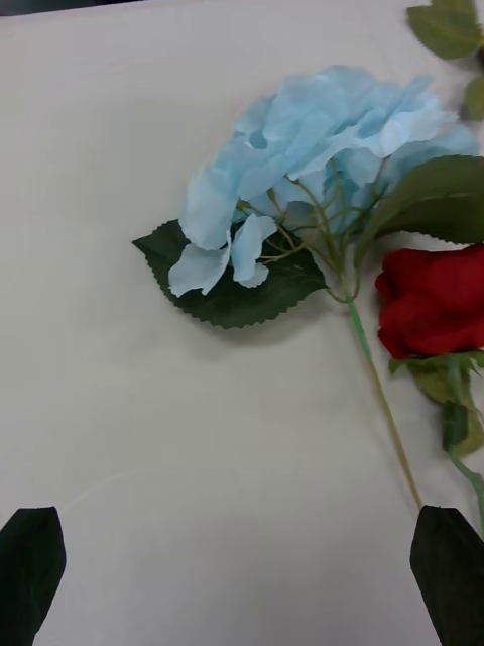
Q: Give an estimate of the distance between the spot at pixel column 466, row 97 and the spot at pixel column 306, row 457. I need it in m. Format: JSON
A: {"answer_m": 0.285}
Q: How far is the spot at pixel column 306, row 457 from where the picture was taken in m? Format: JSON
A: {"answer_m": 0.236}
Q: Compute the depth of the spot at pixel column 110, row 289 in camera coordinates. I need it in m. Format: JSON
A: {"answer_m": 0.231}
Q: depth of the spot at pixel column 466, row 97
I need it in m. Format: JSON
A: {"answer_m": 0.291}
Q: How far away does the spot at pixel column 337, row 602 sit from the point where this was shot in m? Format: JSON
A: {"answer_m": 0.225}
